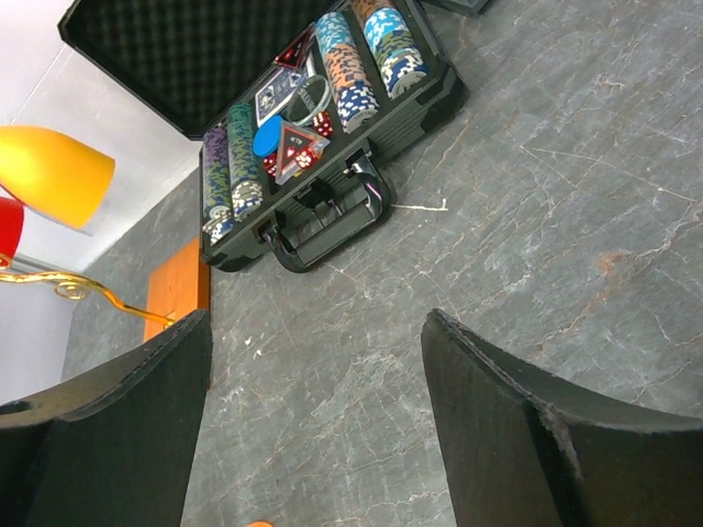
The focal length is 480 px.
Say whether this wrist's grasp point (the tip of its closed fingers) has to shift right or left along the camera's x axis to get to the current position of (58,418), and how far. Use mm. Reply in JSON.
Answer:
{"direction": "left", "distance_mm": 29}

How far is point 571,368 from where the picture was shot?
30.3 cm

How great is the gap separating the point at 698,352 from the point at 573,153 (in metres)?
0.158

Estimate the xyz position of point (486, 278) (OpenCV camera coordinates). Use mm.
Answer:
(100, 11, 362)

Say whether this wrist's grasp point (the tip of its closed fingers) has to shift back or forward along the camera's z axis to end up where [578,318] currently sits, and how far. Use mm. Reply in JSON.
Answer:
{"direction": "forward", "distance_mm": 162}

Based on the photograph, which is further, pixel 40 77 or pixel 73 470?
pixel 40 77

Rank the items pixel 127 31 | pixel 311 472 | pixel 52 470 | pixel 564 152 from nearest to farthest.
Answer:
pixel 52 470, pixel 564 152, pixel 311 472, pixel 127 31

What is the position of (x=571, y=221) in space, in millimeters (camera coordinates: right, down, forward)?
(151, -29, 337)

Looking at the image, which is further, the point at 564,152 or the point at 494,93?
the point at 494,93

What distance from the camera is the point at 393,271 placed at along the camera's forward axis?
420mm

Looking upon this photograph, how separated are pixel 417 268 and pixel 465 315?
0.063 metres

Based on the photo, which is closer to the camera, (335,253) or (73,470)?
(73,470)

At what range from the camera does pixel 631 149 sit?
32.9 cm

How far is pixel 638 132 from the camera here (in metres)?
0.330

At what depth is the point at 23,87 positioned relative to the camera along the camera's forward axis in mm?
631

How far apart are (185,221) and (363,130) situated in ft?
1.282

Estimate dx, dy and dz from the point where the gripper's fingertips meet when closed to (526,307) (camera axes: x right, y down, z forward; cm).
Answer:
(13.1, 1.3, 18.5)

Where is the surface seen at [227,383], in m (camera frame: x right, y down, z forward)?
(-0.135, 0.131, 0.507)

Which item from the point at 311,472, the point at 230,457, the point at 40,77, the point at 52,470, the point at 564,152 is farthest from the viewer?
the point at 40,77

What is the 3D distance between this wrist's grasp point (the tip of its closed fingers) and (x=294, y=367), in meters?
0.317

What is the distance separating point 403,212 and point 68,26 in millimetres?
448

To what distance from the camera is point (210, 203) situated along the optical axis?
547 millimetres

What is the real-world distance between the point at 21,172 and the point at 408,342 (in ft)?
1.223

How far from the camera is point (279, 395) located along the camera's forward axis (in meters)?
0.453

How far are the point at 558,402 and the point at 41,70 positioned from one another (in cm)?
76.2

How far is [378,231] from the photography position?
1.471ft

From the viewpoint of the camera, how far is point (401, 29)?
0.436m
